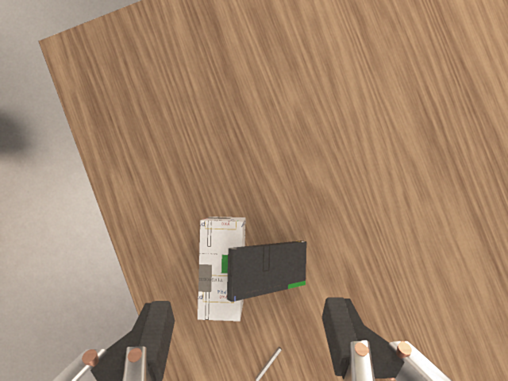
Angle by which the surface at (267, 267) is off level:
39°
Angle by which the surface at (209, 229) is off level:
0°
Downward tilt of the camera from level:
88°
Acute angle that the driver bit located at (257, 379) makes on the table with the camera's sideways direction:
53°
